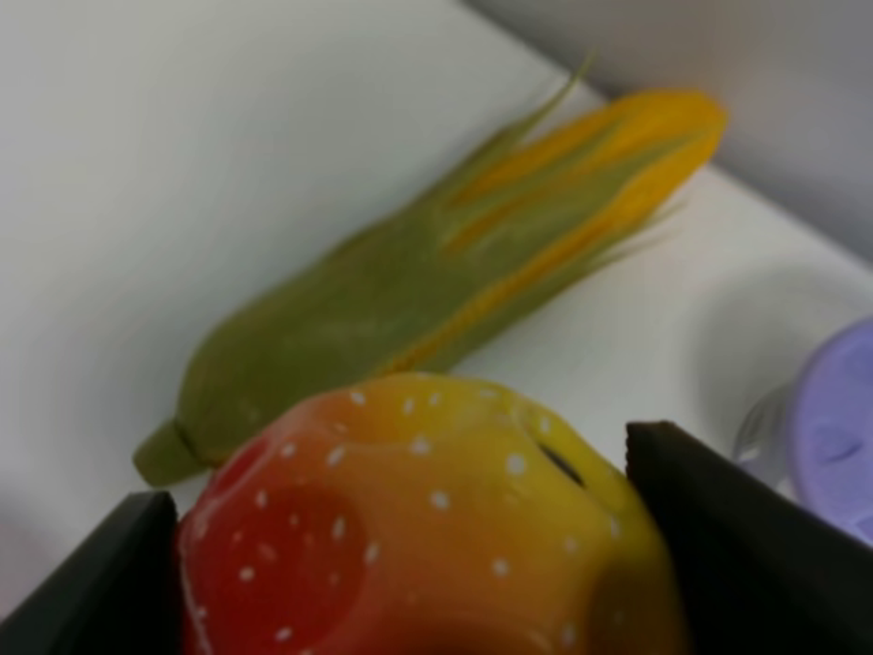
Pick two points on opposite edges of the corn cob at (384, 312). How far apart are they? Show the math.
Actual size ≈ 21.2 cm
Opposite edges: (144, 480), (699, 93)
Apparent size = √((699 − 144)² + (480 − 93)²) = 677 px
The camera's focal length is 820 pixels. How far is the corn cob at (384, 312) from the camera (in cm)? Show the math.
Depth = focal length × actual size ÷ apparent size = 820 × 21.2 ÷ 677 = 25.7 cm
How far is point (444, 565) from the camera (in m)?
0.082
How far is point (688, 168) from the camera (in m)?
0.273
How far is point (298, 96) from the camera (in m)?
0.279
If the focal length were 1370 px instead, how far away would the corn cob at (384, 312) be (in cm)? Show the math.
Depth = focal length × actual size ÷ apparent size = 1370 × 21.2 ÷ 677 = 42.9 cm
